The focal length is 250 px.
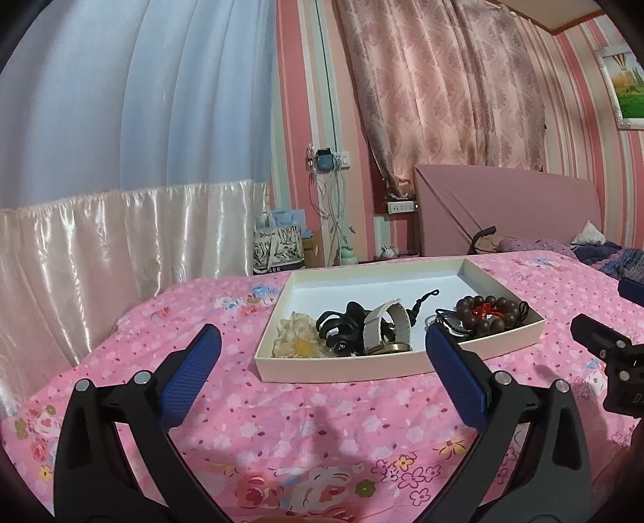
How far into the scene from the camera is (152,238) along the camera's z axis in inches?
17.52

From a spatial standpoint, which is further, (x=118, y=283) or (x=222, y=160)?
(x=222, y=160)

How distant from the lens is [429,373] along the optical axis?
0.208 metres

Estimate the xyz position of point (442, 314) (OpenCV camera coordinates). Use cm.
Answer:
(15.6, 7.4, 28.8)

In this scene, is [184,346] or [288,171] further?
[288,171]

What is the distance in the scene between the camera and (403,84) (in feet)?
3.442

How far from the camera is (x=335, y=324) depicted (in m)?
0.251

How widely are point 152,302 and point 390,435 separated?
0.468 metres

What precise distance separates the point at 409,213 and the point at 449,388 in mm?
1312

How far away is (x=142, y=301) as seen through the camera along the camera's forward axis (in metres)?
0.432

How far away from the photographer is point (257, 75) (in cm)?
78.0

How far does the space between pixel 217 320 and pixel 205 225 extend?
40.9 centimetres

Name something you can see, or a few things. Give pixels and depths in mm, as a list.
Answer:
- red knot (486, 314): 264 mm
- pale strap (386, 326): 276 mm
- cream fabric flower (296, 342): 252 mm
- shallow cream box (338, 368): 212 mm

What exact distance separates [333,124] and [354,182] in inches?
13.42

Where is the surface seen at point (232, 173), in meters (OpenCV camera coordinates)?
(-0.278, -0.264, 0.724)

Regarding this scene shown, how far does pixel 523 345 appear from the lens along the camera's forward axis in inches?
7.76

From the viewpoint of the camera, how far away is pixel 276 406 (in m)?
0.192
